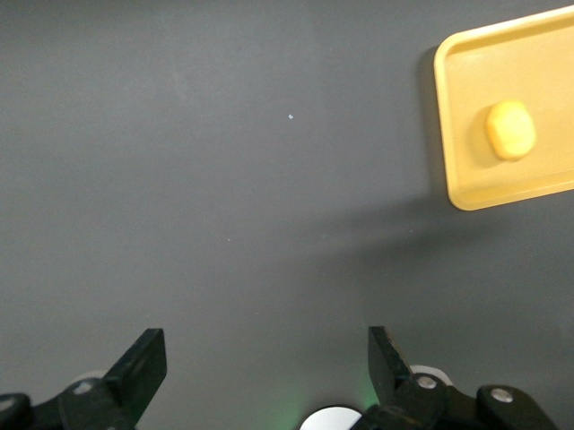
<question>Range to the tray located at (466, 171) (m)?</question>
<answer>0.565 m</answer>
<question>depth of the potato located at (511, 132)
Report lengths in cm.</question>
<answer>49.4 cm</answer>
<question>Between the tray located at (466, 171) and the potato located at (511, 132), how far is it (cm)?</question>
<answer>9.0 cm</answer>
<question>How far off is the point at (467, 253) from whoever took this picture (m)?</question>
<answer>0.604 m</answer>
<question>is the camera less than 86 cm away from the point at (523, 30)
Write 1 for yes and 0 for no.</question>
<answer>1</answer>
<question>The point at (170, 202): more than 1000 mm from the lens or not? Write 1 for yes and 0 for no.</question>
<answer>0</answer>
